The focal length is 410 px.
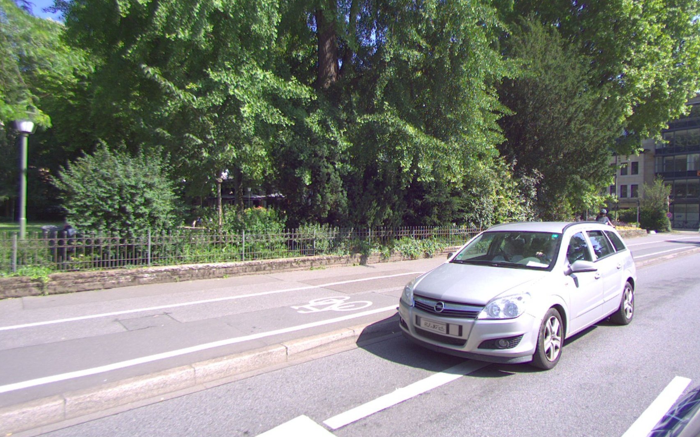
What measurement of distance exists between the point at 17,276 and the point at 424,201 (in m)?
11.7

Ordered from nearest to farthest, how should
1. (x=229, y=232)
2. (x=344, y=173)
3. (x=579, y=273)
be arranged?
(x=579, y=273), (x=229, y=232), (x=344, y=173)

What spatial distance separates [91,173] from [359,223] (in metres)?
6.90

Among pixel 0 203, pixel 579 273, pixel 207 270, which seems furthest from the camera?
pixel 0 203

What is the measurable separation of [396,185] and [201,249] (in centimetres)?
625

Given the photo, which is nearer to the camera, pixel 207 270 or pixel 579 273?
pixel 579 273

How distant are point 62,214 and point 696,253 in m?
23.4

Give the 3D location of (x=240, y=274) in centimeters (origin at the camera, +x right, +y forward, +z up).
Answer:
(-244, 911, -121)

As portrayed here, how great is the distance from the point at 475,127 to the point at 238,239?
8.31 metres

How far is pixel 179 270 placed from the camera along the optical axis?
325 inches

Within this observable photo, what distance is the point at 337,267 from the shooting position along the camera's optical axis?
34.8ft

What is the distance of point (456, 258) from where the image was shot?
18.4 ft

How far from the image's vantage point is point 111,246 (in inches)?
309

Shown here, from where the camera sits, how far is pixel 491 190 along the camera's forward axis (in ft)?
55.4

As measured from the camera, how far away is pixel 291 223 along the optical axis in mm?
12025

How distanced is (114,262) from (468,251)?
22.8 ft

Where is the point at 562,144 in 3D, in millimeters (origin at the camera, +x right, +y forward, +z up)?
(9613, 18421, 3218)

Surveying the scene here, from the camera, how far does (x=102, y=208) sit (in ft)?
24.9

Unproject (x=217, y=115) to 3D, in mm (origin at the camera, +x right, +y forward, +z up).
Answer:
(-3114, 9588, 2342)

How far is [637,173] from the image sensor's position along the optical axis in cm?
6046

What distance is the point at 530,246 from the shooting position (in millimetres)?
6088

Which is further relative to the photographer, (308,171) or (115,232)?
(308,171)

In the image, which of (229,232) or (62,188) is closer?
(62,188)
